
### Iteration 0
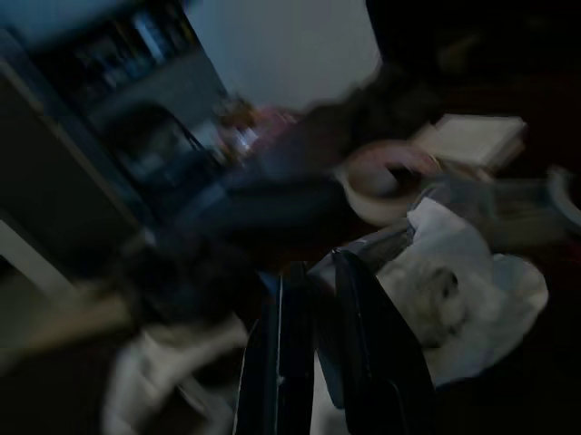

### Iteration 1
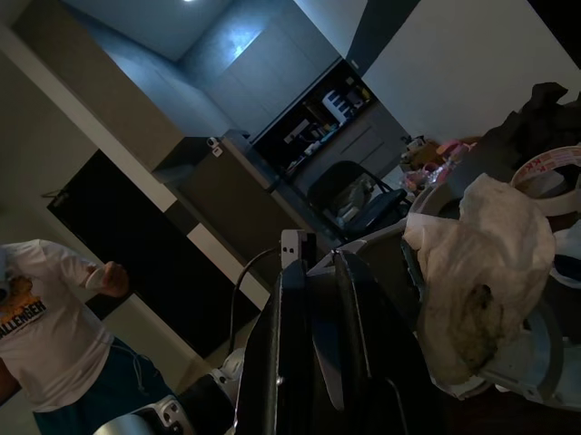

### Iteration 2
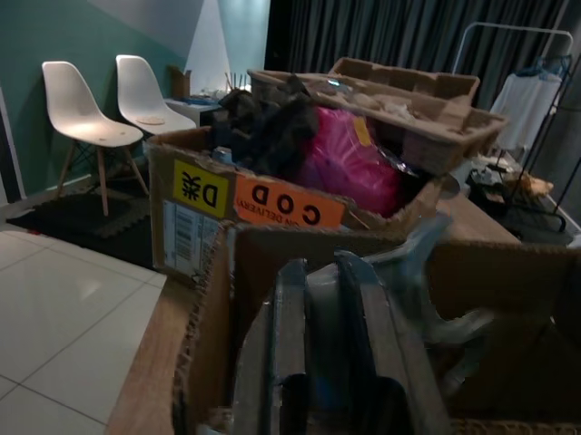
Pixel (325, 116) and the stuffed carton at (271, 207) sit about 11.7 cm from each other.
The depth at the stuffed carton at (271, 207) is 36.9 cm.
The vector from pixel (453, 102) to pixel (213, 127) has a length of 42.1 cm.
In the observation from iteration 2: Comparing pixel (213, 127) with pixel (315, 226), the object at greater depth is pixel (213, 127).
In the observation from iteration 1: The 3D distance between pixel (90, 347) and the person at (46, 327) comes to 16.8 cm.
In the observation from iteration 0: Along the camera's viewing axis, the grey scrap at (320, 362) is 9.2 cm out.
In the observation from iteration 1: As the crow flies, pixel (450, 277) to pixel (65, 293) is 148.0 cm.
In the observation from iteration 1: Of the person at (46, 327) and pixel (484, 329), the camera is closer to pixel (484, 329).
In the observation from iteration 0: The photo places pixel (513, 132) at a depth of 31.4 cm.
